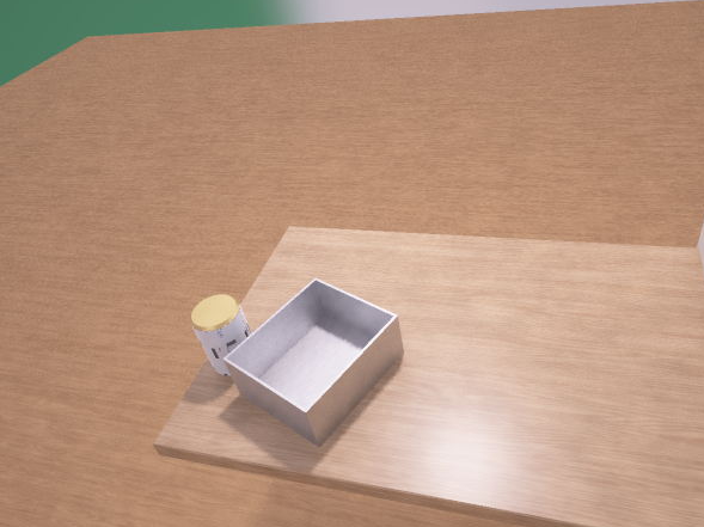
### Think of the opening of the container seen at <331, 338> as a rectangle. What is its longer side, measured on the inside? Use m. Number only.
0.185

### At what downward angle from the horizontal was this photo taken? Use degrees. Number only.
39

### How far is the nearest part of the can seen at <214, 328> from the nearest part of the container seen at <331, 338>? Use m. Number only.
0.021

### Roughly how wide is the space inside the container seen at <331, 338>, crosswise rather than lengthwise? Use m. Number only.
0.156

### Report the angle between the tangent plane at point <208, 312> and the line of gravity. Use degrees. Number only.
90

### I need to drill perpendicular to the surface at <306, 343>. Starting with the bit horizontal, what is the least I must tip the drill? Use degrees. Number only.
89

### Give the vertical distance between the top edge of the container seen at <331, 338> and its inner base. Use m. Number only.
0.077

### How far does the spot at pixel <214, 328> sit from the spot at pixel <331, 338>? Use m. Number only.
0.186

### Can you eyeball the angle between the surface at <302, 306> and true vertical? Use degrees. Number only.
0

